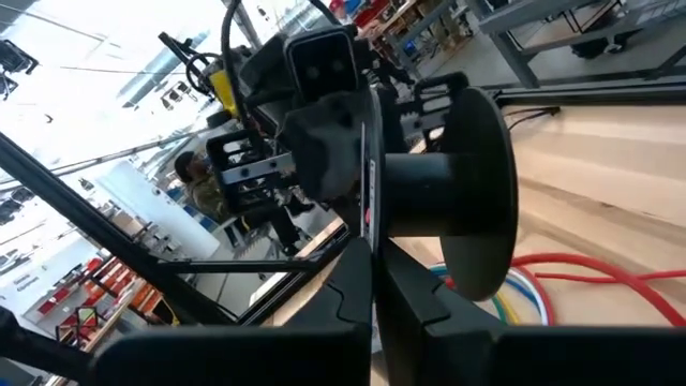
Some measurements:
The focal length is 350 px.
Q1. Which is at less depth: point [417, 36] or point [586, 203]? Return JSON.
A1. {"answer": "point [586, 203]"}

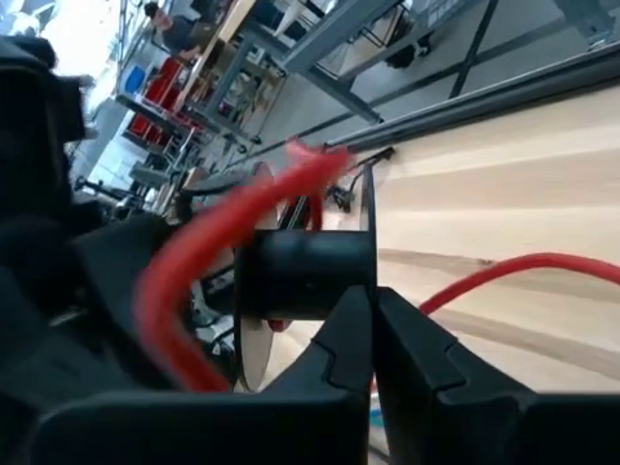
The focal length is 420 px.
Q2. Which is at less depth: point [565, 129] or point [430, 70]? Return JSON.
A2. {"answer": "point [565, 129]"}

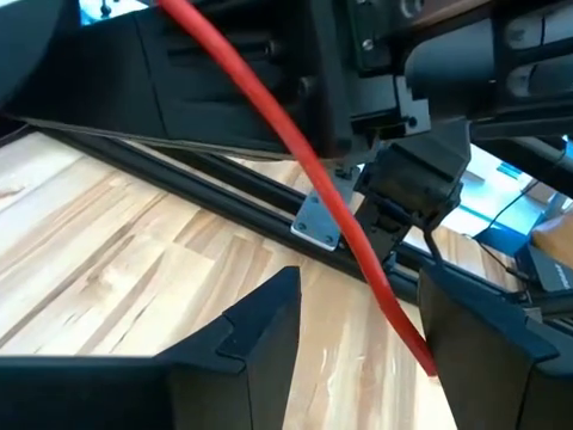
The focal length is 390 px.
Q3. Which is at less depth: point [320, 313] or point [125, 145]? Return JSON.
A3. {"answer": "point [320, 313]"}

